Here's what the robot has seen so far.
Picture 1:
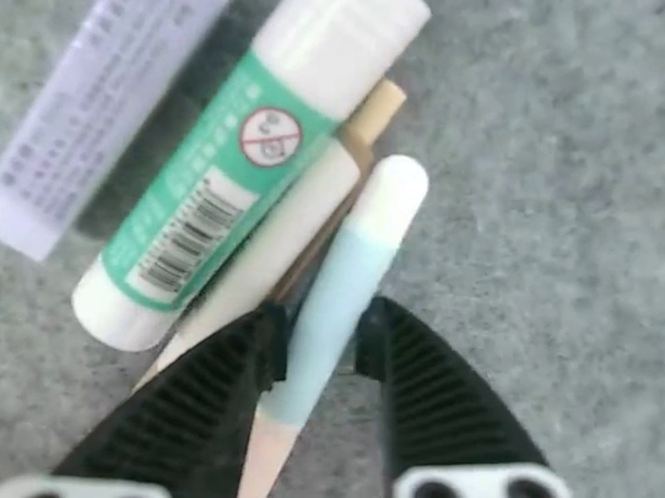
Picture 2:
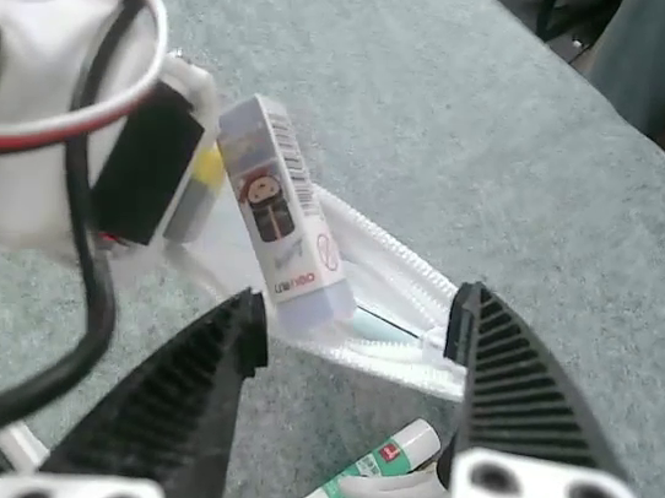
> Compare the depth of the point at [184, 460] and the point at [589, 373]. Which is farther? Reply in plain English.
That would be the point at [589, 373].
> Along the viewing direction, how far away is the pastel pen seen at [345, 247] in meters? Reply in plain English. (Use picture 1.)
About 0.111 metres.
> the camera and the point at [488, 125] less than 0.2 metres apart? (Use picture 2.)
no
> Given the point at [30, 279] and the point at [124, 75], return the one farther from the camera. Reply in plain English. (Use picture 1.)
The farther one is the point at [30, 279].
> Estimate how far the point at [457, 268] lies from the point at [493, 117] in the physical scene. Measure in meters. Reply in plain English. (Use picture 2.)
Approximately 0.154 metres.
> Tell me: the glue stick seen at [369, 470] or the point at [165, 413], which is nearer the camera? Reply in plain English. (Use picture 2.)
The point at [165, 413], it seems.
